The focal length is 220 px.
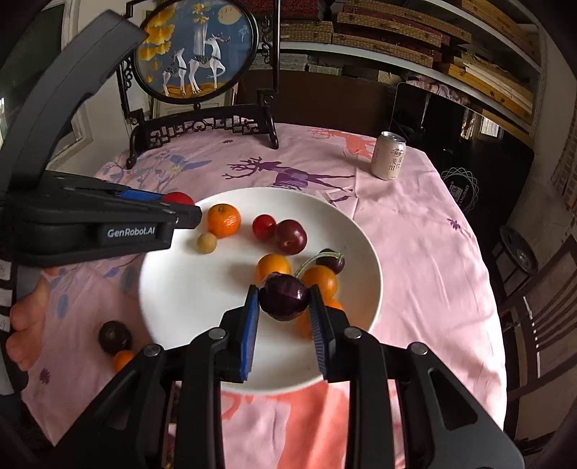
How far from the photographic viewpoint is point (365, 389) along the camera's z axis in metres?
0.047

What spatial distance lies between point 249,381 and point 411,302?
194mm

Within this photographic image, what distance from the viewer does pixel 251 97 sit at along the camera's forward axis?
3.506ft

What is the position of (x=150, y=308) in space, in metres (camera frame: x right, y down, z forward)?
(-0.130, 0.070, 0.177)

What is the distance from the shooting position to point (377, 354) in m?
0.061

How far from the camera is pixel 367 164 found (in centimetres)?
45.4

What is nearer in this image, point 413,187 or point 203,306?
point 203,306

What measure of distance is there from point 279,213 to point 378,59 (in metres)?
1.086

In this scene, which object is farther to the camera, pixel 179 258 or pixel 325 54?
pixel 325 54

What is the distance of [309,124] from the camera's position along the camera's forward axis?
1.067 metres

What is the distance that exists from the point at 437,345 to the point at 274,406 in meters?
0.180

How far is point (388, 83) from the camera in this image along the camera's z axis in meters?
0.885

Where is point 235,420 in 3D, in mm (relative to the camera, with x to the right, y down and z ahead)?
(-43, 159, 138)

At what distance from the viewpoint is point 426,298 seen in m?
0.222

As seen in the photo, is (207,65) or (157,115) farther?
(157,115)

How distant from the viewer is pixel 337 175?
40.6 cm

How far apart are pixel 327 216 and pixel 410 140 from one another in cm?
94.7
